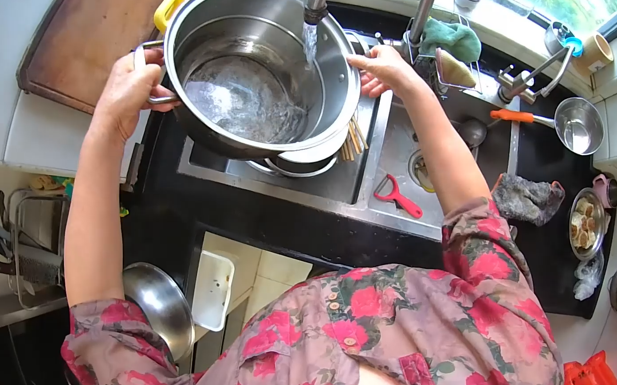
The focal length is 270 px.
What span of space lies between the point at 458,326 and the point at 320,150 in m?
0.455

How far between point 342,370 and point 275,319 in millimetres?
106

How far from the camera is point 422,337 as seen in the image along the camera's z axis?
206 mm

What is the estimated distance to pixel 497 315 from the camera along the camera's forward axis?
0.607 feet

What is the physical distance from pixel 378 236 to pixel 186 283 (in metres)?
0.452

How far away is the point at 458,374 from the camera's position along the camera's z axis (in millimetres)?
148

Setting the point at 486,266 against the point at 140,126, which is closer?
the point at 486,266

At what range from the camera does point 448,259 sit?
327mm

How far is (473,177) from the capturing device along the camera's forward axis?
0.322 metres

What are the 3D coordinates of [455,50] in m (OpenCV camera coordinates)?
(0.284, -0.283, 0.424)

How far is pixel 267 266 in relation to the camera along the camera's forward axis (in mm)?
1403

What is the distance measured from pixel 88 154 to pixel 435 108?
1.381 ft

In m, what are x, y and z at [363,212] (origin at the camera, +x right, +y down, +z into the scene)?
(0.109, 0.039, 0.538)

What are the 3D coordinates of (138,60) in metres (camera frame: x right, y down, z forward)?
(-0.196, -0.155, 0.244)

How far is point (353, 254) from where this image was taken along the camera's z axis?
537mm

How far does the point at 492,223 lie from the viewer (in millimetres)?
284

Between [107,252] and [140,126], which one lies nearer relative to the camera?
[107,252]

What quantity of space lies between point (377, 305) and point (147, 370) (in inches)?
10.34

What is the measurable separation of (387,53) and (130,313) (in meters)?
0.502

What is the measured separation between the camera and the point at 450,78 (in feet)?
1.404
